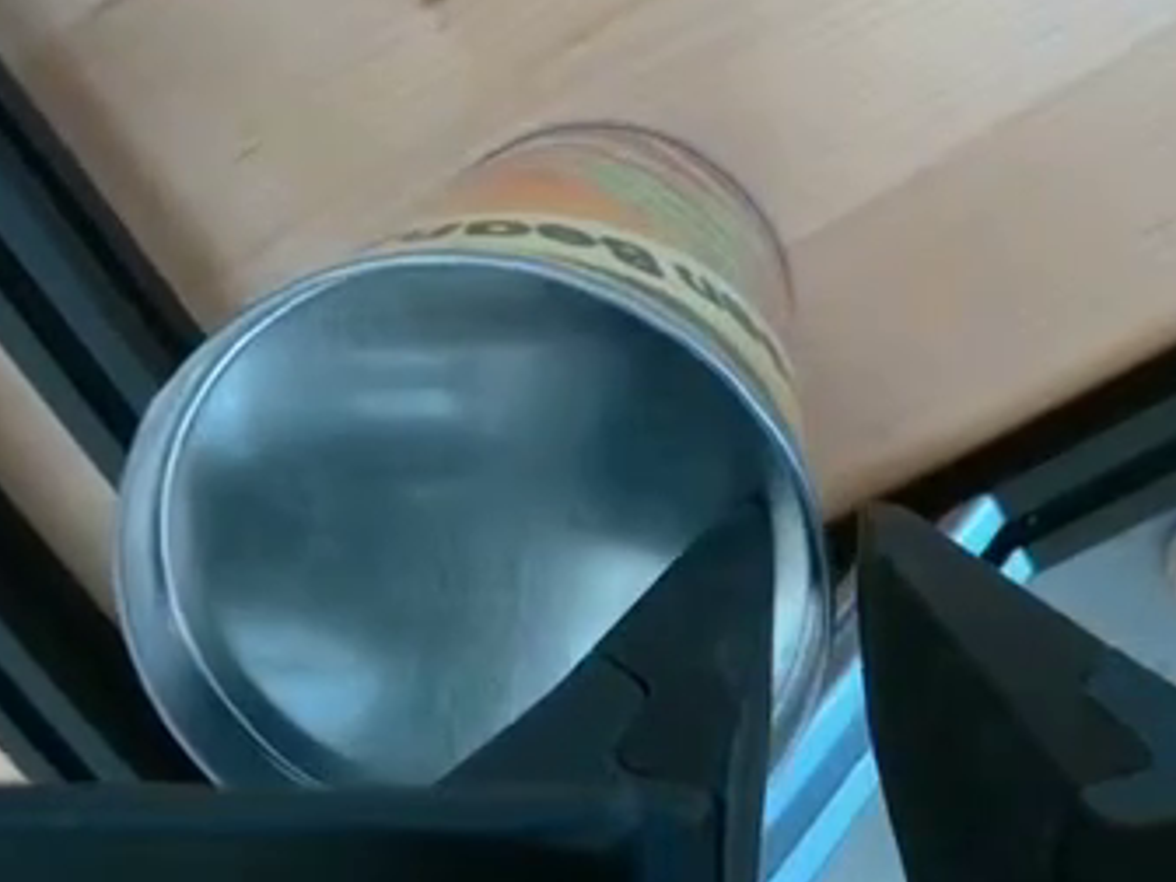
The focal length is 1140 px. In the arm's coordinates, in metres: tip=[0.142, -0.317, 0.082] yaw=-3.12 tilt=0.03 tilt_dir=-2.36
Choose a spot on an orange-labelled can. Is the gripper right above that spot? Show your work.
Orange-labelled can: at (481, 474)
Going straight down, the gripper lands at: (737, 288)
Offset right in the picture ≈ -0.032 m
Offset up in the picture ≈ 0.005 m (as if seen from straight overhead; perspective puts the point's pixel below the landing spot)
Picture right, in the arm's axes = (cos(yaw), sin(yaw)) = (cos(-3.12), sin(-3.12)) = (-1.000, -0.022)
Picture up, in the arm's axes = (-sin(yaw), cos(yaw)) = (0.022, -1.000)
Move = offset right × picture right + offset up × picture up = -0.032 × (-1.000, -0.022) + 0.005 × (0.022, -1.000) = (0.032, -0.004) m
New position = tip + move = (0.142, -0.317) + (0.032, -0.004) = (0.174, -0.321) m
Length of the move = √(0.032² + (-0.004)²) = 0.032 m
Lined up (within 0.02 m)? 0.032 ≥ 0.02, so no
